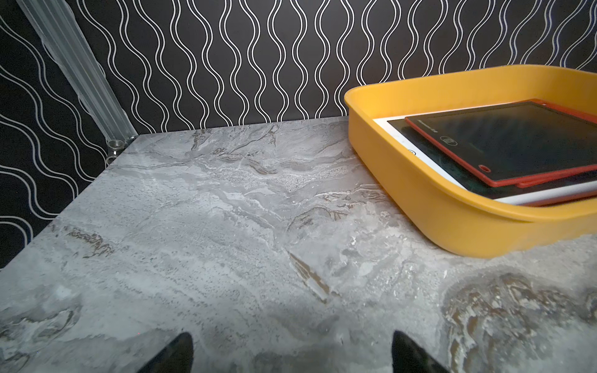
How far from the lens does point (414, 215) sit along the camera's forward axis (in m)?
0.19

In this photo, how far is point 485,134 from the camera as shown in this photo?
0.26m

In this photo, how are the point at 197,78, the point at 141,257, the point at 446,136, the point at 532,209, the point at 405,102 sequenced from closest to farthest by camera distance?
1. the point at 532,209
2. the point at 141,257
3. the point at 446,136
4. the point at 405,102
5. the point at 197,78

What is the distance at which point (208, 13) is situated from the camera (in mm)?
359

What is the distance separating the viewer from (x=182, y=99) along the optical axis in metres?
0.42

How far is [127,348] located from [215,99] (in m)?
0.39

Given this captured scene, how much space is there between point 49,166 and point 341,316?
0.42 m

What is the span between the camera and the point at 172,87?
1.345 ft

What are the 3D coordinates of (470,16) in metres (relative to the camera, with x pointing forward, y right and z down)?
(0.383, 0.326, -0.279)

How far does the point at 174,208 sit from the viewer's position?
0.823 ft

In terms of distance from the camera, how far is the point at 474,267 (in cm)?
16.6

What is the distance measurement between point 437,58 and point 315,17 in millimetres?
260

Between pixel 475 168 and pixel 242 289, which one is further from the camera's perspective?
pixel 475 168

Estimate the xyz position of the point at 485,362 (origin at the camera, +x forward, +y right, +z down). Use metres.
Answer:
(0.128, 0.117, 0.107)

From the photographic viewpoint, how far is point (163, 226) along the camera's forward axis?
0.751 ft

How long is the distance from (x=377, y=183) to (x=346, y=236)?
87 mm

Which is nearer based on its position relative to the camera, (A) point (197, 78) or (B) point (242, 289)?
(B) point (242, 289)
